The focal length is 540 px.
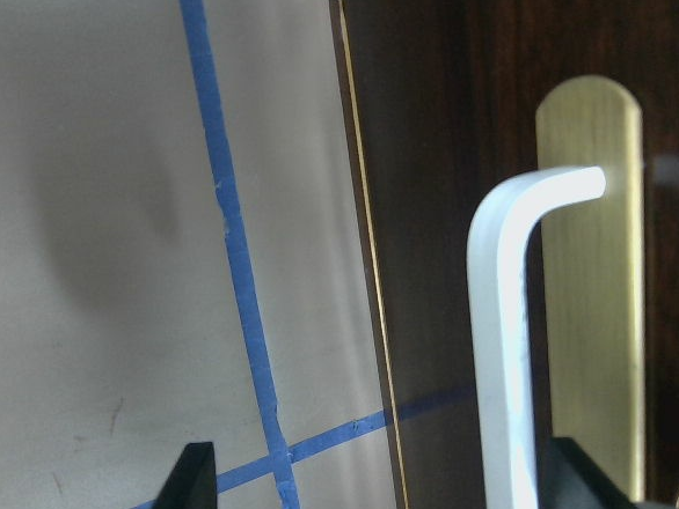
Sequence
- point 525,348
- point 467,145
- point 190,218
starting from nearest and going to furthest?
point 525,348 → point 467,145 → point 190,218

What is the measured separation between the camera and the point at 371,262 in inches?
10.94

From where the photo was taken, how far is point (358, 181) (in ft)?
0.88

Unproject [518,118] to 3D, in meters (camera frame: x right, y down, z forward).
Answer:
(0.051, -0.039, 0.155)

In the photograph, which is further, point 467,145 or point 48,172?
point 48,172

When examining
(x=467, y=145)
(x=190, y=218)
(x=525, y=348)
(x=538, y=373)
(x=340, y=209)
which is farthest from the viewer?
(x=340, y=209)

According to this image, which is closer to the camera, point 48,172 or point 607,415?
point 607,415

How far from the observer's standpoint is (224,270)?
255 millimetres

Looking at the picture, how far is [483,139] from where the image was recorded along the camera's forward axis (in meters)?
0.17

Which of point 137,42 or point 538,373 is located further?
point 137,42

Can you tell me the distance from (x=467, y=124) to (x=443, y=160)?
21 millimetres

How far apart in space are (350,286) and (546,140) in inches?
6.14

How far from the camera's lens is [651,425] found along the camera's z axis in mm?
132

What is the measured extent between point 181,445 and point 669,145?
0.775ft

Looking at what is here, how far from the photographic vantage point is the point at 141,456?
252 mm

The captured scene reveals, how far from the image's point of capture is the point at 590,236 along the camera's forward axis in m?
0.13

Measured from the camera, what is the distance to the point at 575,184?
0.414 feet

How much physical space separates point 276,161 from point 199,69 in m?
0.05

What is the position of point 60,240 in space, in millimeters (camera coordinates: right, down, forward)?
(-117, -6, 225)

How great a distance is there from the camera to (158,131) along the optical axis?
23.5 cm

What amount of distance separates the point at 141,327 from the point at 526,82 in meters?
0.19

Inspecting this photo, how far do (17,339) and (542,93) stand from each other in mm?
220

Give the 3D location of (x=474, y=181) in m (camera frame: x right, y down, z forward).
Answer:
(0.045, -0.025, 0.182)
